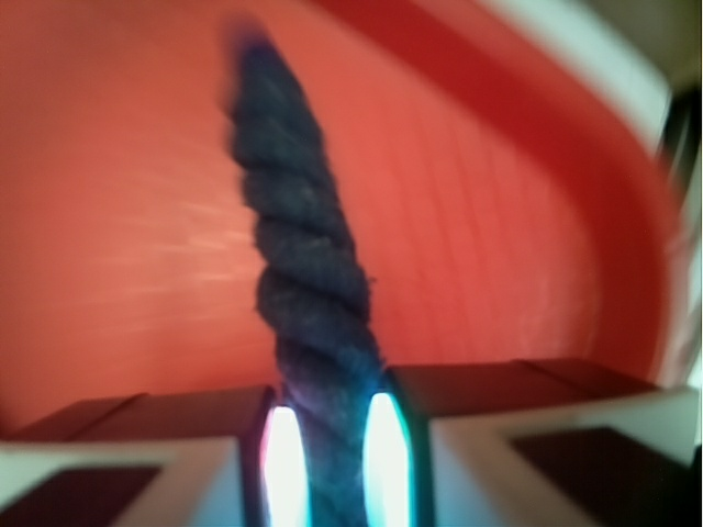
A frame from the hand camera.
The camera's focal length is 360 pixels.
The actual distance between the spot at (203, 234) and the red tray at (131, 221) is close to 1.9 centimetres.
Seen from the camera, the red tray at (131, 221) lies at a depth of 9.0 centimetres.
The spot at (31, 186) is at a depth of 8.8 centimetres.
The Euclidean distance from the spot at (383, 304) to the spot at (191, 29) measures 9.1 centimetres.
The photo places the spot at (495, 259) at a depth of 9.8 centimetres.
